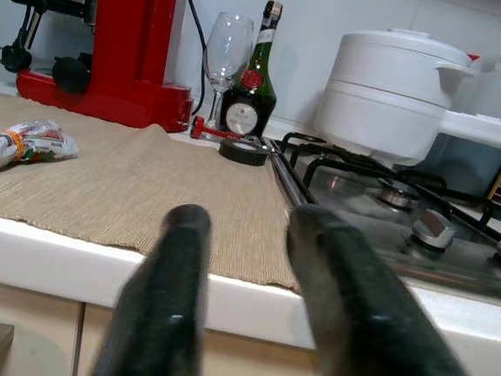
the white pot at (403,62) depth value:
49.0 cm
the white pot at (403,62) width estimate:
8.8 cm
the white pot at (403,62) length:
18.1 cm
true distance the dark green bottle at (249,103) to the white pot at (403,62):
24.7 cm
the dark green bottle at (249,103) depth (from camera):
62.4 cm
